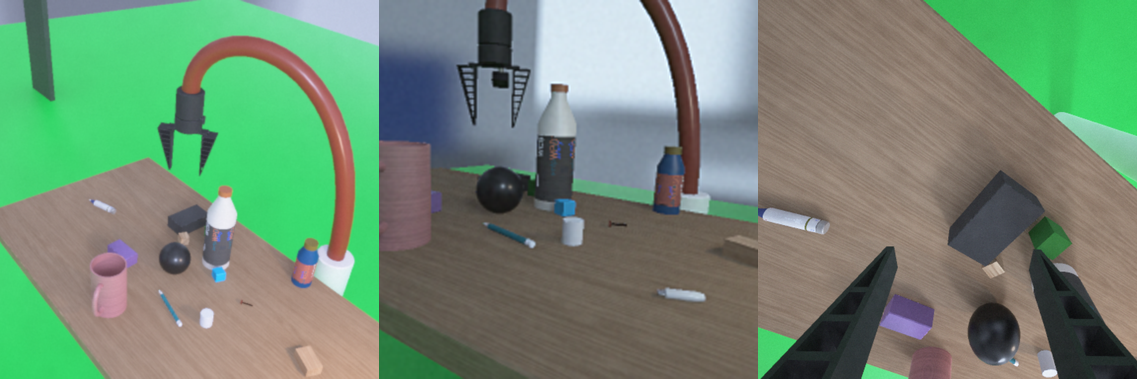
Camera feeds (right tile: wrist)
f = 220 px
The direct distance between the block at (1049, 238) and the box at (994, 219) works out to 7 centimeters.
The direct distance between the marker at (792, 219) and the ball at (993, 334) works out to 28 centimeters.
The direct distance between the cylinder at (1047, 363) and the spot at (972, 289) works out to 21 centimeters.
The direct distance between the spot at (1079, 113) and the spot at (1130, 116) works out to 22 centimeters.
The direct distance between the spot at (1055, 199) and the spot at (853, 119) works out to 23 centimeters.
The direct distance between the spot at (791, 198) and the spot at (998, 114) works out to 25 centimeters.
